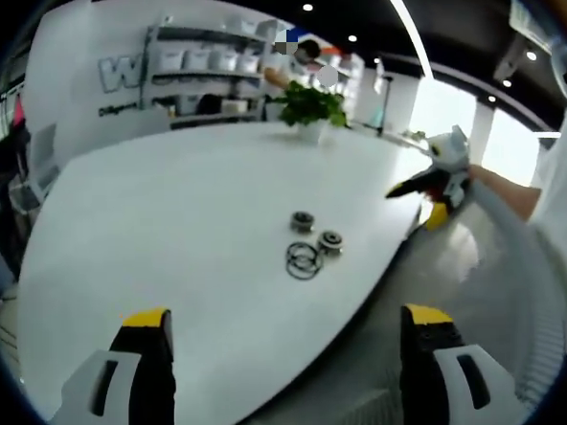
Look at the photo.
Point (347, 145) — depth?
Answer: 42.0 inches
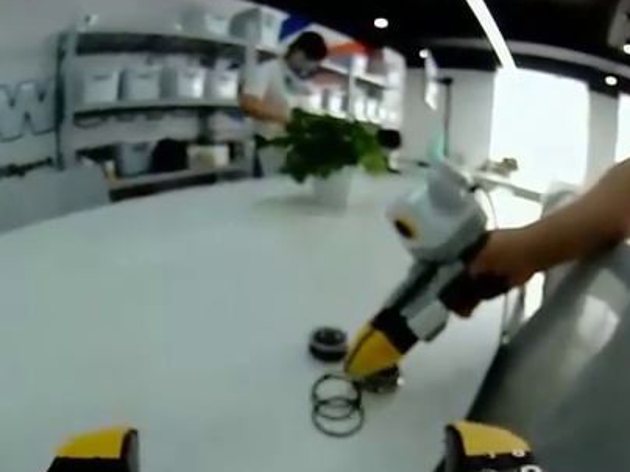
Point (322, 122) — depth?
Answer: 37.9 inches
